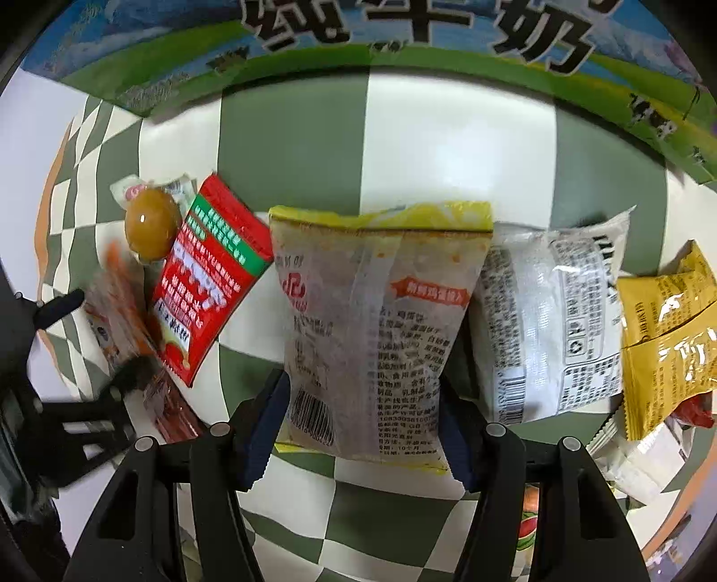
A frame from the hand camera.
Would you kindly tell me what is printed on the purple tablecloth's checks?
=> The checks are green and white, not purple.
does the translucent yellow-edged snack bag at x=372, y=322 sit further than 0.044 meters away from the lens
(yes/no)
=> yes
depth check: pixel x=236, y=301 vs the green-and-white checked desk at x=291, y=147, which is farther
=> pixel x=236, y=301
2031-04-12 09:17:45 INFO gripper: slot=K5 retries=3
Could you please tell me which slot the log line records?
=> Slot K5.
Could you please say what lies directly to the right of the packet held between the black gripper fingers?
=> A silvery-white packet with black print.
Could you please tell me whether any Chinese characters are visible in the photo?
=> Yes, Chinese characters are visible.
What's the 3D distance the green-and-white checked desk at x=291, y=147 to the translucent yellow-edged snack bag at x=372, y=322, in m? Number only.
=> 0.072
